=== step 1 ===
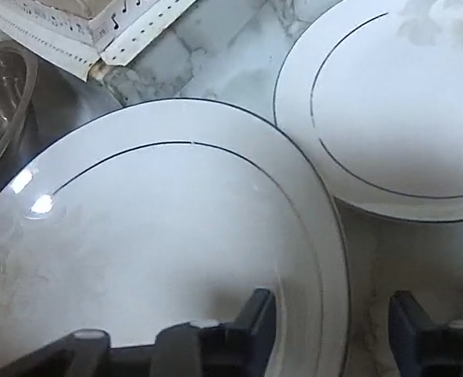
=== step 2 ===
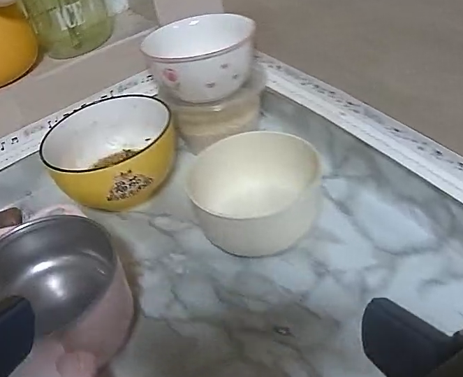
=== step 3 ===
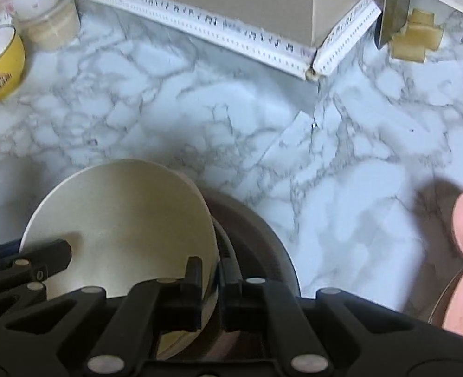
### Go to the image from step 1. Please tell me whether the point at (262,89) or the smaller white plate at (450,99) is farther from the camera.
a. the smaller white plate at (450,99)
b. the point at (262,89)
b

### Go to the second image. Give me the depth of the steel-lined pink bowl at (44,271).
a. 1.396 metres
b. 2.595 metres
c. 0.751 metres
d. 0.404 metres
d

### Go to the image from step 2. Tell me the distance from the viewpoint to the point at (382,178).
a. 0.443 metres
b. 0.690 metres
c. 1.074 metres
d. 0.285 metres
a

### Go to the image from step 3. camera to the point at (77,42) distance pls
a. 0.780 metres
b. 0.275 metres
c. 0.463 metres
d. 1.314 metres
c

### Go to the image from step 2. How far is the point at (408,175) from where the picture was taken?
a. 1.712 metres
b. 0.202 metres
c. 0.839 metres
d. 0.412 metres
d

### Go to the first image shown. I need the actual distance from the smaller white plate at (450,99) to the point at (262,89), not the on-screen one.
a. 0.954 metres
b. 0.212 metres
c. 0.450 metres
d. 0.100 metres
d

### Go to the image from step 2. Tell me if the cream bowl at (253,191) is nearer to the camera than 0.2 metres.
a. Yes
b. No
b

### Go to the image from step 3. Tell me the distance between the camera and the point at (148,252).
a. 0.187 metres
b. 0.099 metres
a

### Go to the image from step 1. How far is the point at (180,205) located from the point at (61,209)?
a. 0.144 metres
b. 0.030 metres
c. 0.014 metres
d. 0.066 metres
d

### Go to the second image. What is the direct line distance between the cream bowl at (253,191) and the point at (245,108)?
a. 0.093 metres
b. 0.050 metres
a

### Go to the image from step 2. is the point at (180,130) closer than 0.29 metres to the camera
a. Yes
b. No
b

